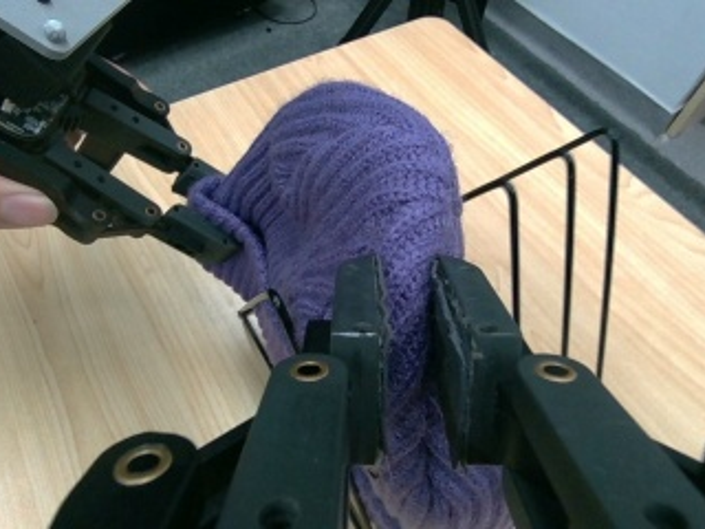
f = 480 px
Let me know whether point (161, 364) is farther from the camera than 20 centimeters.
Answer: Yes
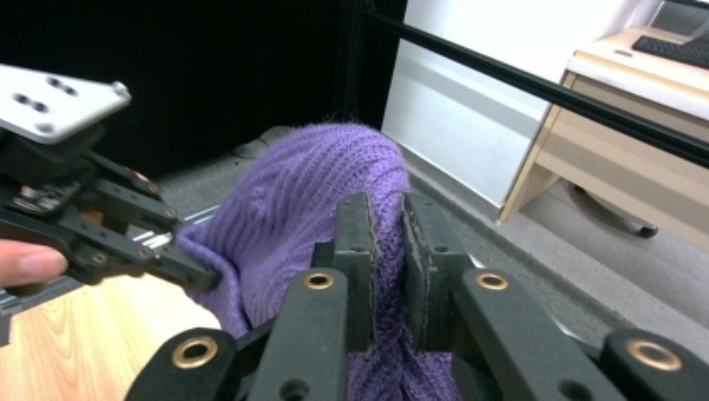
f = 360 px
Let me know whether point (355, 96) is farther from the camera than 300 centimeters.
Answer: No
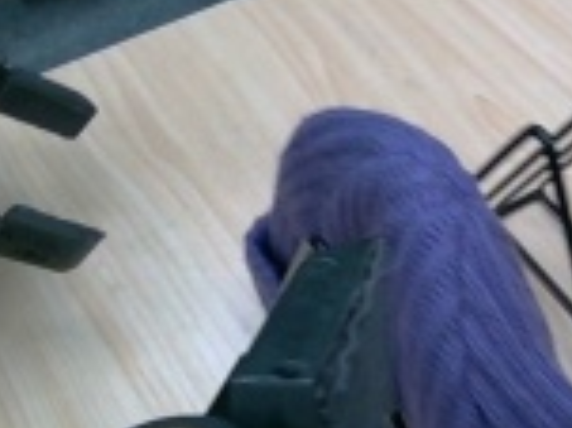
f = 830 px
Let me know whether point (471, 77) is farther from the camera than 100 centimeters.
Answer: No
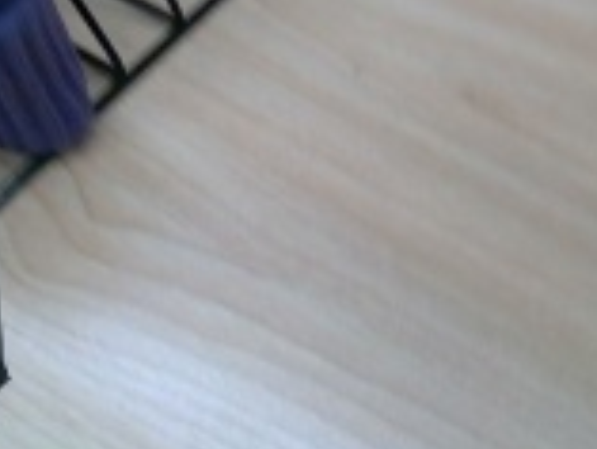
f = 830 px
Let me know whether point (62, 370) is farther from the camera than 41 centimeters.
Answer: No
